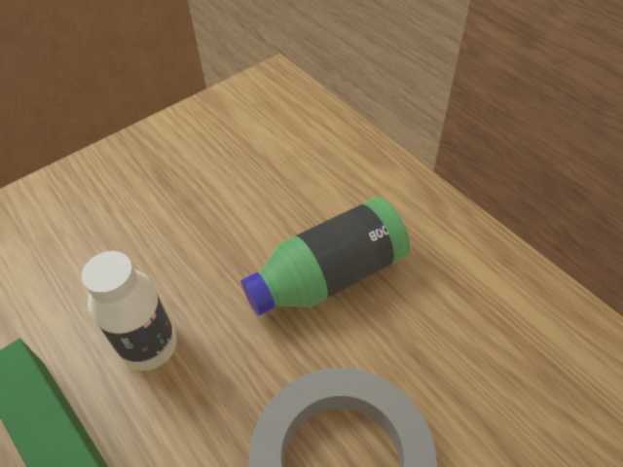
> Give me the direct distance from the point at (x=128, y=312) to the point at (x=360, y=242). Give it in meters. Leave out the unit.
0.17
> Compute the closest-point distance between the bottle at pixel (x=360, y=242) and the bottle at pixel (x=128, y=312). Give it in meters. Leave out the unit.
0.06
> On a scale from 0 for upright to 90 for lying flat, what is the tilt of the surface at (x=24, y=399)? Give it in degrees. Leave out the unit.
90
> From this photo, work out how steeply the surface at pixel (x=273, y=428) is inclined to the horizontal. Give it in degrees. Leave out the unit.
0
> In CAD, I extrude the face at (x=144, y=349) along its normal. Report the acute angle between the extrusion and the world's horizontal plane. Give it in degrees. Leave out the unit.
0
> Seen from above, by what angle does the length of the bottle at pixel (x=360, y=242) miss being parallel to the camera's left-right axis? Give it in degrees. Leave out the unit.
31
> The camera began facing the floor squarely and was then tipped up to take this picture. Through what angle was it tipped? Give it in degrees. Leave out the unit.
37
